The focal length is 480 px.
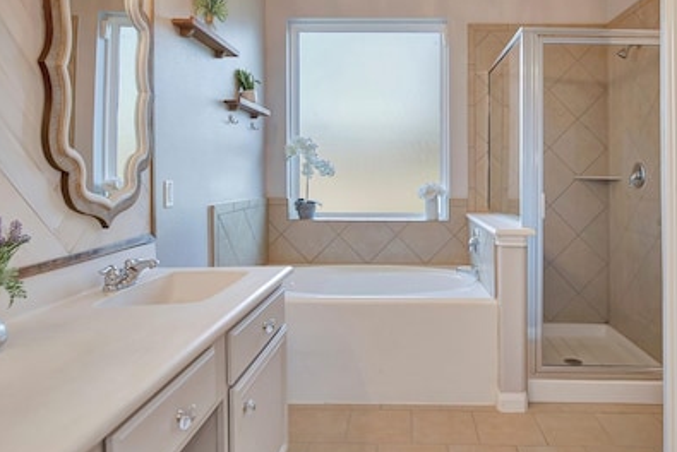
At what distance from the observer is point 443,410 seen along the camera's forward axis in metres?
2.46

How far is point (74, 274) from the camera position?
1.51 meters

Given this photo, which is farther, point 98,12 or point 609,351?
point 609,351

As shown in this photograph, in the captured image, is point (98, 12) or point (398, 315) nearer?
point (98, 12)

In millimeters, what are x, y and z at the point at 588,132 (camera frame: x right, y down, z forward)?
(1504, -557, 2649)

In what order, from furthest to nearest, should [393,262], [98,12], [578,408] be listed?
[393,262], [578,408], [98,12]

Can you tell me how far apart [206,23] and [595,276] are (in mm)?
2613

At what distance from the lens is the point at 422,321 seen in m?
2.48

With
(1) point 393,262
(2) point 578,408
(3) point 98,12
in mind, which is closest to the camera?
(3) point 98,12

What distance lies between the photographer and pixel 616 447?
2.04 metres

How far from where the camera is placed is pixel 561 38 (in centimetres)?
246

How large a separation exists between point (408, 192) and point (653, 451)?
2124 millimetres

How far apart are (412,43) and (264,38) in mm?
1054

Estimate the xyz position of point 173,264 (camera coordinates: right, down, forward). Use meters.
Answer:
(-0.67, 0.15, 2.15)

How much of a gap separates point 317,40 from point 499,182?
169cm

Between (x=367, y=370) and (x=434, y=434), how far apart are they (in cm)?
46

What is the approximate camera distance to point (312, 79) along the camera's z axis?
3.51 m

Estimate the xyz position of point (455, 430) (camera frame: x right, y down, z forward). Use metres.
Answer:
(0.56, 0.94, 2.26)

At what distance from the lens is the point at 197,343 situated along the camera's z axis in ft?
3.55

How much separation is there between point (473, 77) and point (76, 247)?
2.68m

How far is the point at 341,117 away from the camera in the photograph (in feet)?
11.6

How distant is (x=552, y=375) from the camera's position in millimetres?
2490

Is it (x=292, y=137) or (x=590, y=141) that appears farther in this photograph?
(x=292, y=137)
